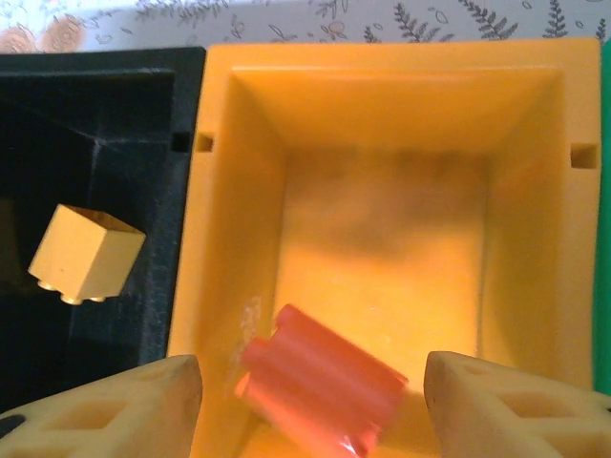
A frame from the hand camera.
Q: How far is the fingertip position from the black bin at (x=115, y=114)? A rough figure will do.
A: About 15 cm
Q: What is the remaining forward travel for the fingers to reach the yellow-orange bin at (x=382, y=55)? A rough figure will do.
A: About 6 cm
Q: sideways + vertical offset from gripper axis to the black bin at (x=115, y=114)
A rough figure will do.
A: Left by 9 cm, up by 5 cm
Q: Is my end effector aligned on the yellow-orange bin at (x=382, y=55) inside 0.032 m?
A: No
